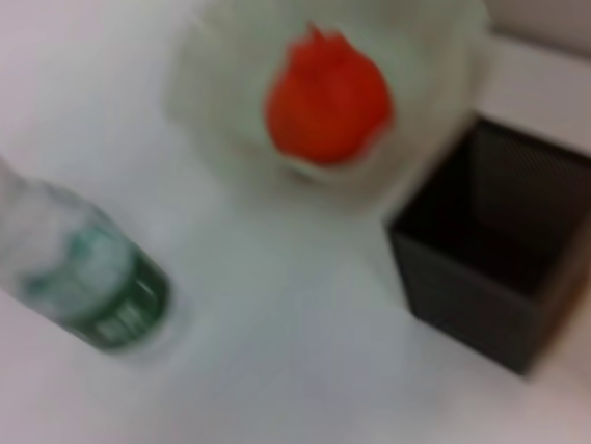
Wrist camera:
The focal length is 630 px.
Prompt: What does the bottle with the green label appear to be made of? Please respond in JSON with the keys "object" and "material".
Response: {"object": "bottle", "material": "clear plastic"}

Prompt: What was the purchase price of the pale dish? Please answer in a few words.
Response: Cannot be determined from the photo.

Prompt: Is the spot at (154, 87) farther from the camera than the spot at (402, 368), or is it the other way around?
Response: spot at (154, 87)

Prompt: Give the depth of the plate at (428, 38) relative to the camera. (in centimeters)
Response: 47.3

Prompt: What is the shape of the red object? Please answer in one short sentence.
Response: The red object is roughly round, with a small pointed crown at the top.

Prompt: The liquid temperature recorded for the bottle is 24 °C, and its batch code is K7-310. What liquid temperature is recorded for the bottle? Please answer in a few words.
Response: 24 °C

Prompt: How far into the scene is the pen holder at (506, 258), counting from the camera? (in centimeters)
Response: 37.3

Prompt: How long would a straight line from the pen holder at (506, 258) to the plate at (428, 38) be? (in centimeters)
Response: 18.9

